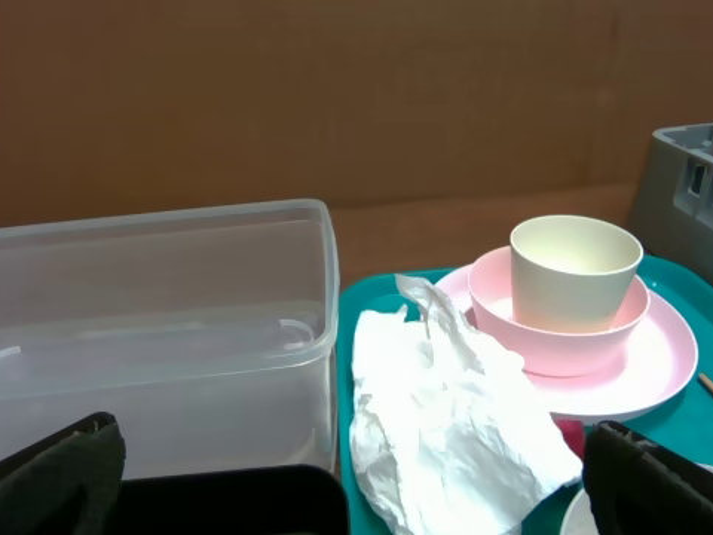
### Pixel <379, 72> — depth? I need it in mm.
The depth is 552 millimeters.

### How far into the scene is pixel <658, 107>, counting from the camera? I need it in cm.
Depth: 58.7 centimeters.

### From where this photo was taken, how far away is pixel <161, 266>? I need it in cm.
That's 38.4 centimeters.

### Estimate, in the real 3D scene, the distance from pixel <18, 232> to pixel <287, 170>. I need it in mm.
~313 millimeters

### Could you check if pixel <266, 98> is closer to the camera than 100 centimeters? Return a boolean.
true

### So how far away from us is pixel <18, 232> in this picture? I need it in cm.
Maybe 36.3 centimeters.

